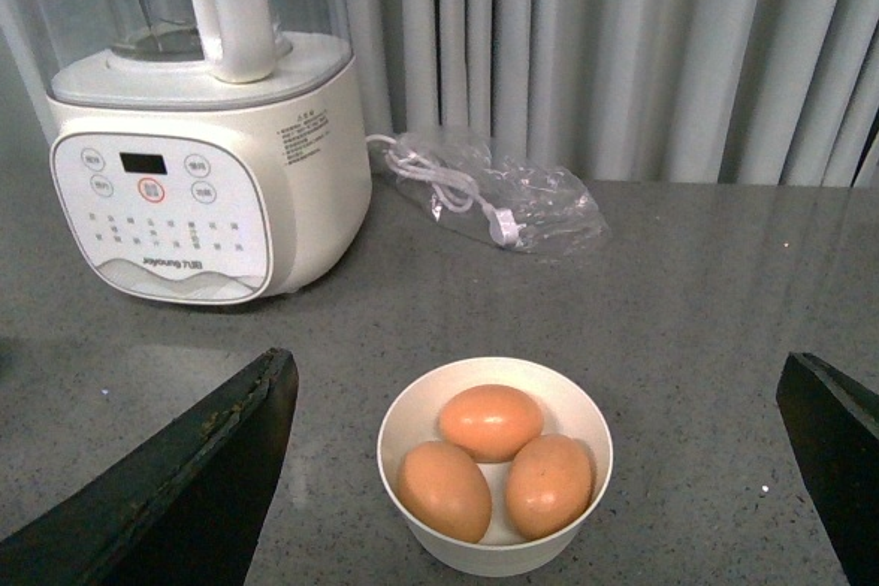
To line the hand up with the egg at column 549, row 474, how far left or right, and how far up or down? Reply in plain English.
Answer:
The alignment correction needed for the egg at column 549, row 474 in the gripper's frame is 2.5 centimetres right and 17.2 centimetres down.
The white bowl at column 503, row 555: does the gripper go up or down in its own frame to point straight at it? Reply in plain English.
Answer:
In the end effector's frame, the vertical direction toward the white bowl at column 503, row 555 is down.
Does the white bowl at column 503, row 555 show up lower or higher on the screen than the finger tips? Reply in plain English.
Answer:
The white bowl at column 503, row 555 is lower in the picture.
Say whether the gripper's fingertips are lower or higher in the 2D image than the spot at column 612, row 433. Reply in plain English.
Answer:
The gripper's fingertips are higher in the 2D image.
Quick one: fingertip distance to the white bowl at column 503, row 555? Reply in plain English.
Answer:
The Euclidean distance from the gripper fingertips to the white bowl is 19.9 centimetres.
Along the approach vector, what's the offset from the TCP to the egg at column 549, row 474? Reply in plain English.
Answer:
The gripper's remaining advance to be level with the egg at column 549, row 474 is 11.3 centimetres.
